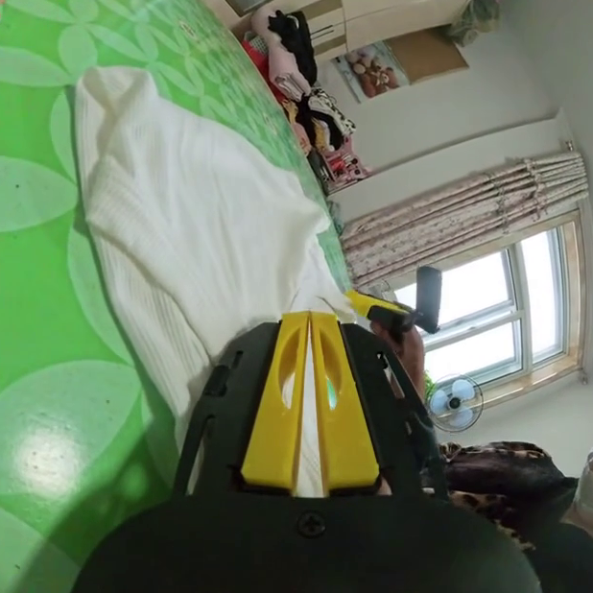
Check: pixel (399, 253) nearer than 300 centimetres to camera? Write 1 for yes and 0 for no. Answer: 1
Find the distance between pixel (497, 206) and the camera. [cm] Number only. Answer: 168.2
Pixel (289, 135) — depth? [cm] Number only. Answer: 72.7
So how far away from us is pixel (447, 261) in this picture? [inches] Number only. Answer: 81.7
